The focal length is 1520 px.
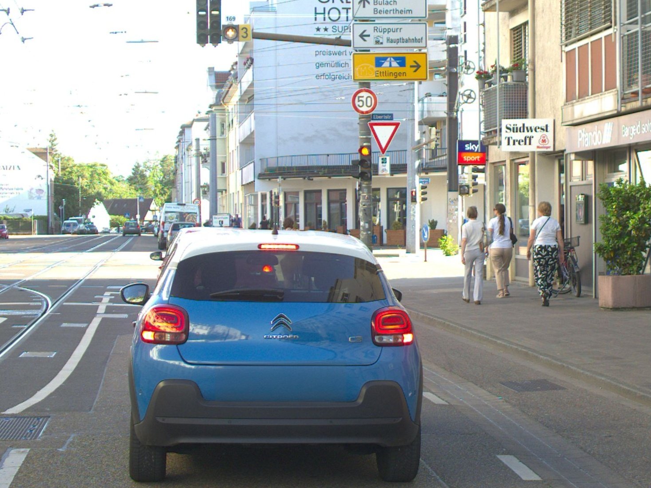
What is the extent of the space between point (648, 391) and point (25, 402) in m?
5.35

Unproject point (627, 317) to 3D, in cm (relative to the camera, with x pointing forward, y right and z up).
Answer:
(2119, 422, -102)

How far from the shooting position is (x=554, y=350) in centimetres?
1707

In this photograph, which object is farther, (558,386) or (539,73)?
(539,73)

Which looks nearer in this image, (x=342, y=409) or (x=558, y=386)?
(x=342, y=409)

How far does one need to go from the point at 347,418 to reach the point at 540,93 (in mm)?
22339

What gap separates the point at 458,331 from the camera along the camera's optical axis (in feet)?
70.5

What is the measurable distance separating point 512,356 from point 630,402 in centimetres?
460

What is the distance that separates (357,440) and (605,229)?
1794cm

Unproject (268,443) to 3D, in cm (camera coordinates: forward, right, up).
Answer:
(822, -31, -107)

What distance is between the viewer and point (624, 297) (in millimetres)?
22082

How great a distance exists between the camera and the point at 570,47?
92.2 feet

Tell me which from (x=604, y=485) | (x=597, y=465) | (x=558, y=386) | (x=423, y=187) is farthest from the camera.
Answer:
(x=423, y=187)

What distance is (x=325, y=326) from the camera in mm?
8298

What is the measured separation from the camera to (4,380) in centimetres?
1472

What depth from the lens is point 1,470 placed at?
30.8 ft

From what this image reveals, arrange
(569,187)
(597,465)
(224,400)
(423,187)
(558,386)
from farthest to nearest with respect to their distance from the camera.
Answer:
(423,187), (569,187), (558,386), (597,465), (224,400)

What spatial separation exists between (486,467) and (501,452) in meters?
0.66

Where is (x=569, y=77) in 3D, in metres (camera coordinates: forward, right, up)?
(28.21, 4.53, 3.09)

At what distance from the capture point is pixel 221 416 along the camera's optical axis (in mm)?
8175

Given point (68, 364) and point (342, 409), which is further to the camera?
point (68, 364)

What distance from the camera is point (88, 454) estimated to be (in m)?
10.2

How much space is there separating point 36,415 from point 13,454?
204cm
